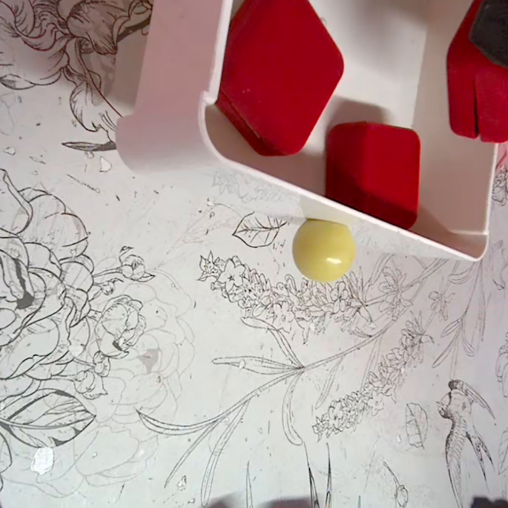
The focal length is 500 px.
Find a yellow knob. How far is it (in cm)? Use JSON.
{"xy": [322, 245], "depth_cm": 22.5}
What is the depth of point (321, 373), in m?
0.374
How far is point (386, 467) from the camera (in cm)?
42.4
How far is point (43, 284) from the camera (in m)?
0.250
